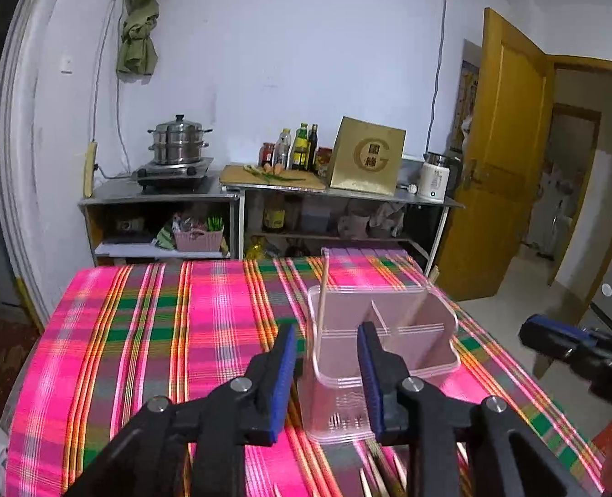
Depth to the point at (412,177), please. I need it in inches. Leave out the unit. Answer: 55.2
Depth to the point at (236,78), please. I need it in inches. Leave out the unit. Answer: 48.7
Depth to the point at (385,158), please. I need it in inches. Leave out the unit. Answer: 44.0
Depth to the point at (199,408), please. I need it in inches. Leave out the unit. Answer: 2.7
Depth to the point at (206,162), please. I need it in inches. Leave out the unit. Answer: 45.7
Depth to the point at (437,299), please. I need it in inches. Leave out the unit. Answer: 11.0
